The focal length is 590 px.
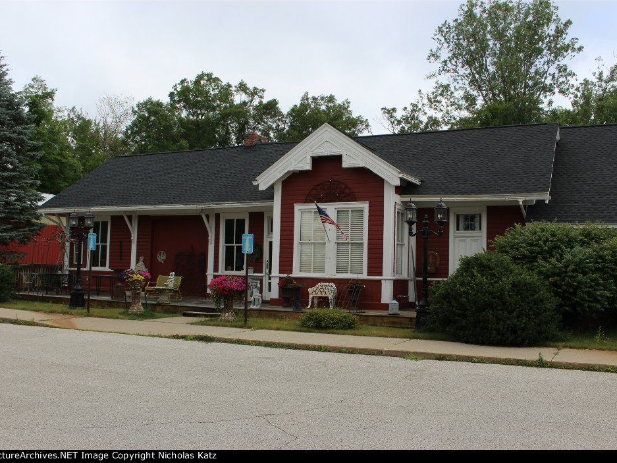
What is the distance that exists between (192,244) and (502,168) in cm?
1099

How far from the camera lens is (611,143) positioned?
734 inches

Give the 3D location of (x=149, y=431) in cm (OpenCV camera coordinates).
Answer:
(-150, 189, 555)

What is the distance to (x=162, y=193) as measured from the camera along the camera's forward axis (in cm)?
2137

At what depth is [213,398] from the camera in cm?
706

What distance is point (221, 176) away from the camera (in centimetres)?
2157

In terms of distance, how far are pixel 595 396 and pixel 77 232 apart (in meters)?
18.7

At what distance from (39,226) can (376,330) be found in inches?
637

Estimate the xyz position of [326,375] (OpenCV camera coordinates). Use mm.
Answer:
(273, 2136, 8693)

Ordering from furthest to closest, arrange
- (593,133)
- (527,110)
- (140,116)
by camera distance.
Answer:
(140,116) → (527,110) → (593,133)

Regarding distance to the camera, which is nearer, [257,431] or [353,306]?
[257,431]

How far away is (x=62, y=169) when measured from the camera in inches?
1669

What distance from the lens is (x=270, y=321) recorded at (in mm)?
15056

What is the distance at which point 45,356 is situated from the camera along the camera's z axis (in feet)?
33.0

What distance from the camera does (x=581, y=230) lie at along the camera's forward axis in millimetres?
13113

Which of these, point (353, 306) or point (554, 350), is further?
point (353, 306)

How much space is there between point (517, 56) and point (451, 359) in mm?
36377

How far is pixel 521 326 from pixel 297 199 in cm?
784

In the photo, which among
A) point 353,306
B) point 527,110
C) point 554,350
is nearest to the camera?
point 554,350

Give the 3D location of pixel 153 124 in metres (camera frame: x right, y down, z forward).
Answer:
(-12.31, -8.45, 46.61)

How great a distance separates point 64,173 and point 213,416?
40410 mm

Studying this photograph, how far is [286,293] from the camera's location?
1643cm
